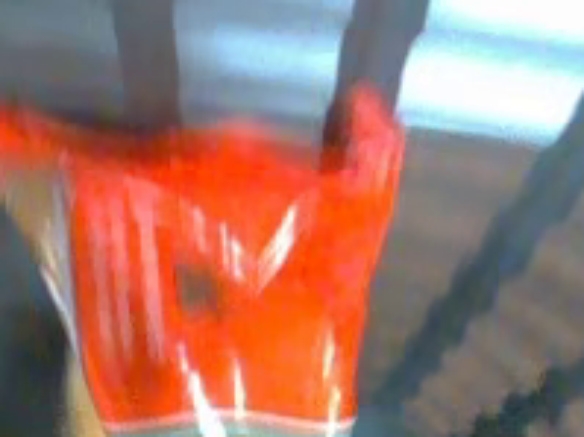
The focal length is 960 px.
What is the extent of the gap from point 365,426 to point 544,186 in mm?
152

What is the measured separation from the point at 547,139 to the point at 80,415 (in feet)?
0.316

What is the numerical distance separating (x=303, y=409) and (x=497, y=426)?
0.107 metres

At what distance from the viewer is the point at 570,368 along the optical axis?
222mm

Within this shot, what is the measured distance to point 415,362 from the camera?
0.872ft

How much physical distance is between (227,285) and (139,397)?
0.085ft

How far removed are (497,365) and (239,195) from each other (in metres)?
0.102

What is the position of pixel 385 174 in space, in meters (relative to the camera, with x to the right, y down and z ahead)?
(0.016, -0.007, 0.177)

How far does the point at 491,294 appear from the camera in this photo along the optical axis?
21.8 centimetres

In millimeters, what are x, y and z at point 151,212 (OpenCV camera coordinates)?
(-25, -1, 167)

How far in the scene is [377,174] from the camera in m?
0.176

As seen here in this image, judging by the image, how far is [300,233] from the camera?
0.563 ft

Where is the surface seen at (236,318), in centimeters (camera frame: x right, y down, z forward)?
(-1.0, 1.8, 17.1)

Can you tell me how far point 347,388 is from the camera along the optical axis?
179mm

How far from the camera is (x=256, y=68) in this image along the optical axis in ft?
0.539

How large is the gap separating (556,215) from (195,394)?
7.4cm

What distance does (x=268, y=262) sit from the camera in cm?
17.1

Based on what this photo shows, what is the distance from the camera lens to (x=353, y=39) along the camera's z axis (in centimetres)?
15.5
